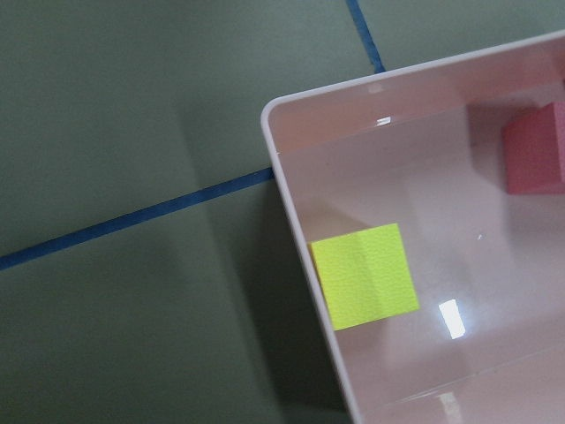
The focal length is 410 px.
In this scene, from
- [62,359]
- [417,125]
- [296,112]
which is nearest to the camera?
[296,112]

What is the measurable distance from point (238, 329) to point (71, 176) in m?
0.182

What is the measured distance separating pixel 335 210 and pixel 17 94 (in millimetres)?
276

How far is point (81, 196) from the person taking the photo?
0.328 metres

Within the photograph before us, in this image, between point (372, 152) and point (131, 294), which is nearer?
point (131, 294)

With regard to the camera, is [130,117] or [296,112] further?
[130,117]

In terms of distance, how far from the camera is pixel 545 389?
338 mm

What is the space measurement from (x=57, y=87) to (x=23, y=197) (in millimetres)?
94

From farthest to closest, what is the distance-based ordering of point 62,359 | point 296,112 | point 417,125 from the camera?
1. point 417,125
2. point 62,359
3. point 296,112

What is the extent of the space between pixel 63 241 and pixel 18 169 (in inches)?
2.72

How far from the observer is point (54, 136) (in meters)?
0.331

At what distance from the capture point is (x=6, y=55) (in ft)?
1.098

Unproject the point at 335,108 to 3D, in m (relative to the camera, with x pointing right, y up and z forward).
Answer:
(0.036, 0.072, 0.279)

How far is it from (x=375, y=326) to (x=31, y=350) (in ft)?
0.885

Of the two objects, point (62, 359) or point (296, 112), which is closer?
point (296, 112)

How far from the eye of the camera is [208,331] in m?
0.326

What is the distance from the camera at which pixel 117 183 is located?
0.332m

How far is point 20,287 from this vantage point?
0.318 meters

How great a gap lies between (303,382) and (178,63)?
11.06 inches

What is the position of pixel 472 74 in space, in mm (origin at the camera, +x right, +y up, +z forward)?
(134, 98, 289)

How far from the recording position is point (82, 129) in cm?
33.3

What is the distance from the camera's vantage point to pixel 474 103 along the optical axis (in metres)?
0.361

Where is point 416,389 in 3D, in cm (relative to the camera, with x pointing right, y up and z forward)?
(10.8, -14.2, 33.2)
